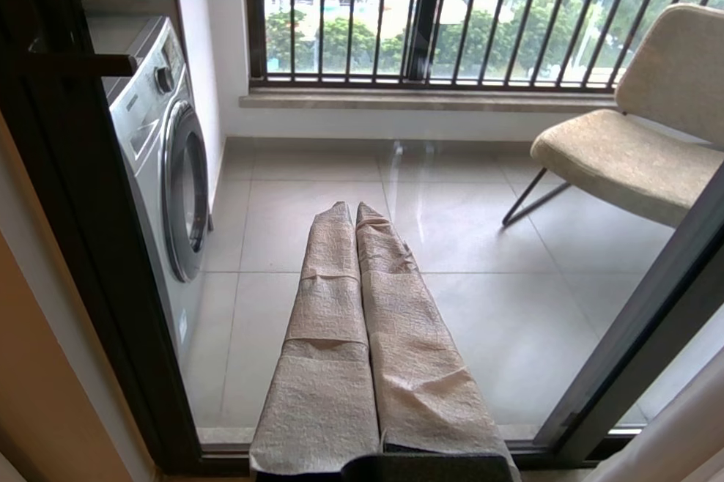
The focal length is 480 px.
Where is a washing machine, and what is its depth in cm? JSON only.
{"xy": [150, 99], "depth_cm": 102.7}
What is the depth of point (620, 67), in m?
2.116
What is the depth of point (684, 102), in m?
1.725
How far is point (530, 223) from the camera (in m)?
1.957
